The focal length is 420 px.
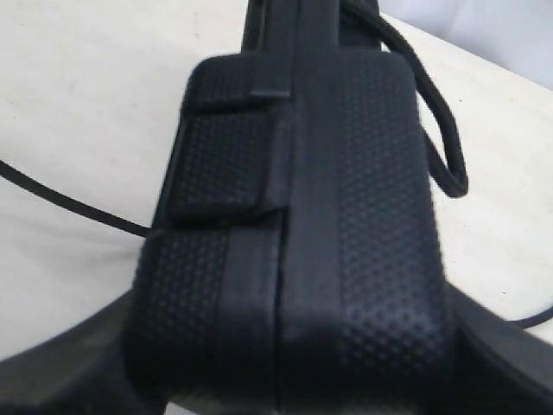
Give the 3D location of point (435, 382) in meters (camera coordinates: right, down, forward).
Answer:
(0.025, 0.030, 0.067)

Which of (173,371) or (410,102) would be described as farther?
(410,102)

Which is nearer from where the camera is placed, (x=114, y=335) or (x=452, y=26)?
(x=114, y=335)

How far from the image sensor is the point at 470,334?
7.6cm

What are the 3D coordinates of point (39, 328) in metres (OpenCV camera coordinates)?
(-0.136, 0.079, 0.248)

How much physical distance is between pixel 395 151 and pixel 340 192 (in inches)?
0.58

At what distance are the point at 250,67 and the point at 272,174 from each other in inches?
1.18

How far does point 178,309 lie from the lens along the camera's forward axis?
0.070 metres

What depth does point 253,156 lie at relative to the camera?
0.084 meters

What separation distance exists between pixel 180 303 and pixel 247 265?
0.013 metres

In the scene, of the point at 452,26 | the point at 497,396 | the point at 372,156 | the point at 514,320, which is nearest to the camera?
the point at 497,396

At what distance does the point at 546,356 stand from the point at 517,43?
0.511 metres

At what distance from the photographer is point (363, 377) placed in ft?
0.223

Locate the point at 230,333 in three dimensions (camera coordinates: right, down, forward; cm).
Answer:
(-0.7, 2.3, 6.9)

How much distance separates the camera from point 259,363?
6.9 cm

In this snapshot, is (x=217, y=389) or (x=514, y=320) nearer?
(x=217, y=389)

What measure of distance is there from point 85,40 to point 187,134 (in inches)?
13.71

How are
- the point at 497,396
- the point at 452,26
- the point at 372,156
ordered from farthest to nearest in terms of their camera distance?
the point at 452,26, the point at 372,156, the point at 497,396

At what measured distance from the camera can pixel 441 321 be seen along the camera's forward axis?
0.068 meters

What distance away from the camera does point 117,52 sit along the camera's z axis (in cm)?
37.8

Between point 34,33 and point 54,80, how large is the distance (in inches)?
2.56

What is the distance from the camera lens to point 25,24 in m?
0.383

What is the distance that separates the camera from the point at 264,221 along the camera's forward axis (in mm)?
78
